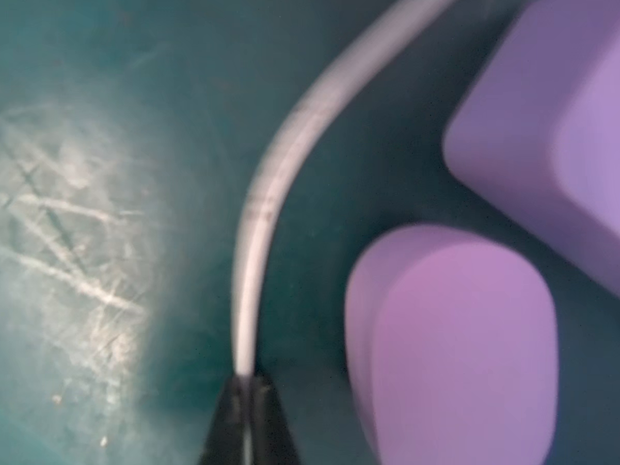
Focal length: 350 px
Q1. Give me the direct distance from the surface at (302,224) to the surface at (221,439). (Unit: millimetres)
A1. 51 mm

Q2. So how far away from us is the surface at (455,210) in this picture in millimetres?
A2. 105 mm

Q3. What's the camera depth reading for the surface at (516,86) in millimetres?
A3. 83 mm

